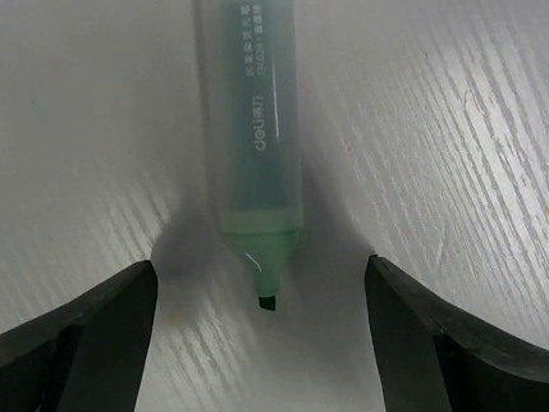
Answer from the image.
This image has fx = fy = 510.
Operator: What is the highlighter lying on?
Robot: A light, wood-grained surface
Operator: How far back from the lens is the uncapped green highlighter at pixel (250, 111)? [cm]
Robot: 14.0
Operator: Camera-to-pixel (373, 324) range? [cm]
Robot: 13.9
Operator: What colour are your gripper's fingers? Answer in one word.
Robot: Black
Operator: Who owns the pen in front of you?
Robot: I can't tell from the photo who owns it.
